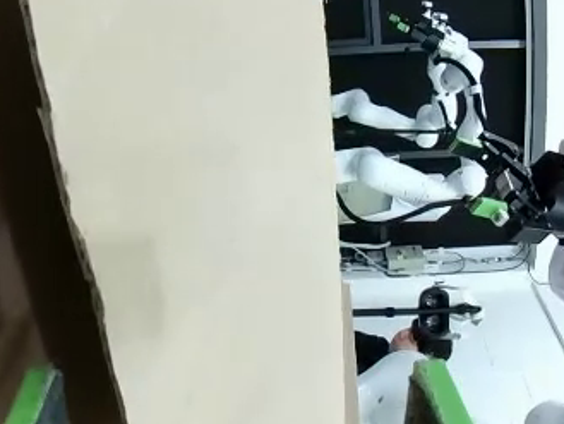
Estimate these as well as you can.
farther from camera: pixel <491, 45> or pixel <258, 76>? Use a full sentence.
=> Comparing how far pixel <491, 45> and pixel <258, 76> are from the camera, the farther is pixel <491, 45>.
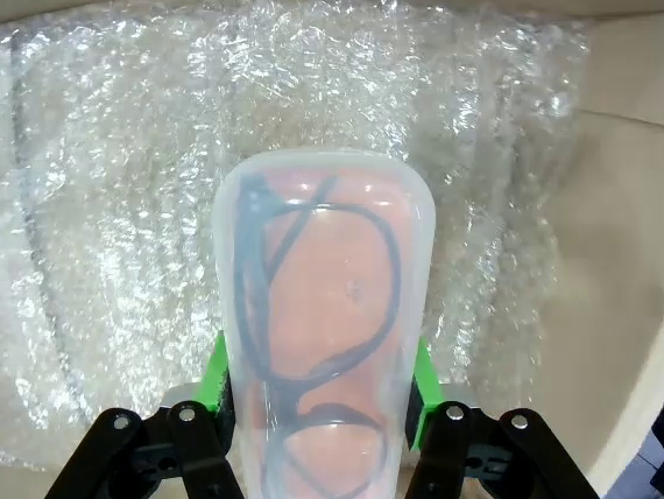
farther from camera: pixel <90, 293> or pixel <620, 456>? Use a full sentence.
=> Comparing how far pixel <90, 293> and pixel <620, 456> are from the camera, the farther is pixel <90, 293>.
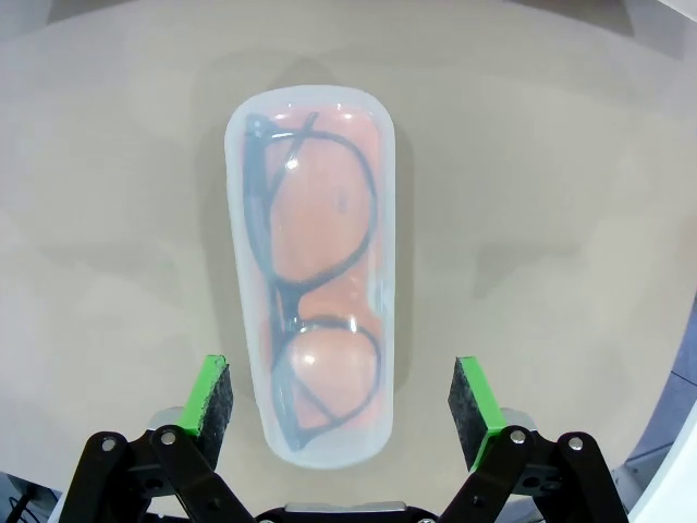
farther from camera: pixel <396, 22> or pixel <73, 398>? Use a full sentence.
=> Comparing how far pixel <396, 22> and pixel <73, 398> are from the camera, the farther is pixel <73, 398>.
